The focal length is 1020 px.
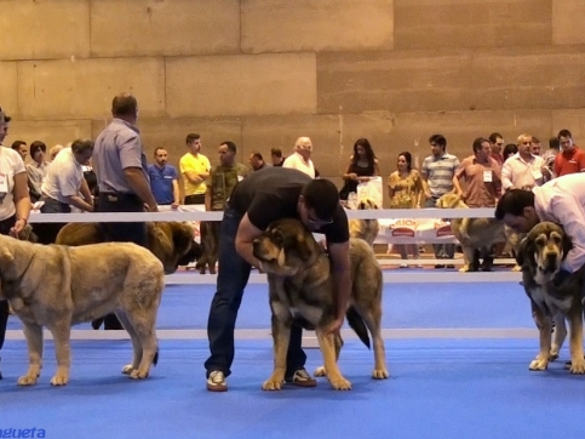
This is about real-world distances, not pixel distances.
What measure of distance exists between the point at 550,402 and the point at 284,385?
4.34 ft

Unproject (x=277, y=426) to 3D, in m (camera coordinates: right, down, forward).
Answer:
(-0.06, 0.85, 4.21)

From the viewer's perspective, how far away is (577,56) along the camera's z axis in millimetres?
14244

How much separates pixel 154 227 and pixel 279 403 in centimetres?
330

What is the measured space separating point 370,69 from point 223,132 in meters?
2.31

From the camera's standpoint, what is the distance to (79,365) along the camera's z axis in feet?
20.0

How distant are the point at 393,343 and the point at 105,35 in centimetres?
952

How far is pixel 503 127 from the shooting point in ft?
47.2

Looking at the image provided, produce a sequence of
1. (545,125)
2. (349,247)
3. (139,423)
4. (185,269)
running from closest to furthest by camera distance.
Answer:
1. (139,423)
2. (349,247)
3. (185,269)
4. (545,125)

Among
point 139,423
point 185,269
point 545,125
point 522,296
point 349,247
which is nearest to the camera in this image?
point 139,423

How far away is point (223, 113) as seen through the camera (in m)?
14.9

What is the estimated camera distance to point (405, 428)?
4.12m

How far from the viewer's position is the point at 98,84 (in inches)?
591

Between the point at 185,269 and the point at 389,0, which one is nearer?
the point at 185,269

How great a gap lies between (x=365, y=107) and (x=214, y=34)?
95.4 inches

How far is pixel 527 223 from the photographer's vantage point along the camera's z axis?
532 cm

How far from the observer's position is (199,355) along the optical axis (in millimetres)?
6361

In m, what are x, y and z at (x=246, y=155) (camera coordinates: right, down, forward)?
(-0.67, -0.92, 14.86)

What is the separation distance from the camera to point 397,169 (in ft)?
44.9

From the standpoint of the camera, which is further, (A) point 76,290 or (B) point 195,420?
(A) point 76,290

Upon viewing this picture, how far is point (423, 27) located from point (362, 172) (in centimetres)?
286

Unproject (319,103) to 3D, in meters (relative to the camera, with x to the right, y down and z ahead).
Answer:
(0.38, -1.67, 14.73)

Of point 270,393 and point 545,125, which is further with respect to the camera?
point 545,125
